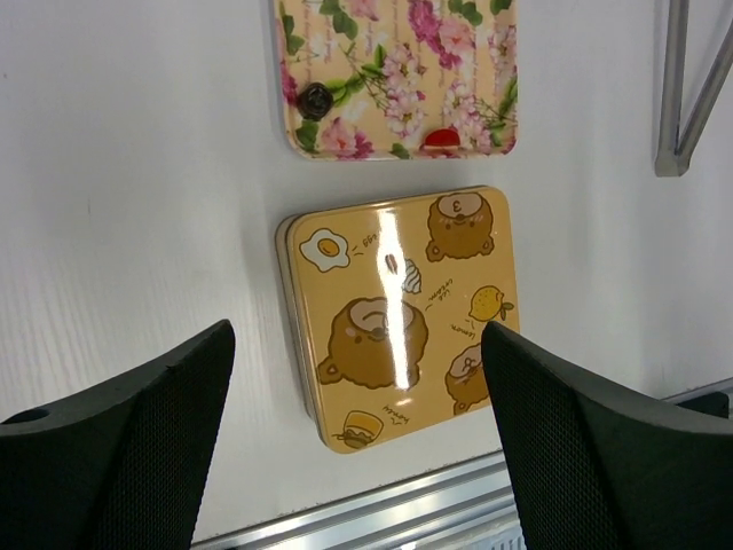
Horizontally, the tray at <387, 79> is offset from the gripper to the right.
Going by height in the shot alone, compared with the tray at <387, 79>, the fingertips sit lower.
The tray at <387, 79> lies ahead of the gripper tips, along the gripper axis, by 281 millimetres.
